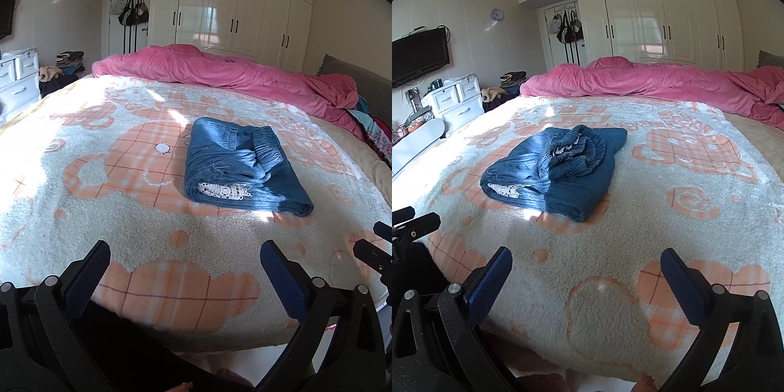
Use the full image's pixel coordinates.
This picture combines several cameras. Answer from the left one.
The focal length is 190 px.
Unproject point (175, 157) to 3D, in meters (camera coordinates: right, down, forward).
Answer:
(-0.033, -0.060, 0.288)

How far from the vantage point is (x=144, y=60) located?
2.167 ft

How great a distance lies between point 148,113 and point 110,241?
13.48 inches

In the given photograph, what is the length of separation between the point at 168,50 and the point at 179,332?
3.311 ft

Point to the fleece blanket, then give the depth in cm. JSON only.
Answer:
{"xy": [70, 196], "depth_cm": 20.0}

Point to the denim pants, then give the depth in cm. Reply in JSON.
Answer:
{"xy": [240, 167], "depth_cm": 20.4}

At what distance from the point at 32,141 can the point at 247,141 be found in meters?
0.44

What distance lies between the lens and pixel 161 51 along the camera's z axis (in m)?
0.66

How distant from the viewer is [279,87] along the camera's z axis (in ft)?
2.47

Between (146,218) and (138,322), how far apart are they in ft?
0.38

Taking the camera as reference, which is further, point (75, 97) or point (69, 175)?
point (75, 97)

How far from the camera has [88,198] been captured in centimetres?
20.5

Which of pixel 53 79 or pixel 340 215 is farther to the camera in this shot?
pixel 53 79

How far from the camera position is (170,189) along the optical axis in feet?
0.78

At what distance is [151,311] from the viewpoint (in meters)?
0.14

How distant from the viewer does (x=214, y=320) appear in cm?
14.7

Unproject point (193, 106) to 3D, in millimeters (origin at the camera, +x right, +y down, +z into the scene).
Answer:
(-4, -258, 490)

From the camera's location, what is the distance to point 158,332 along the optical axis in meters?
0.14

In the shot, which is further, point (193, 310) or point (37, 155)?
point (37, 155)
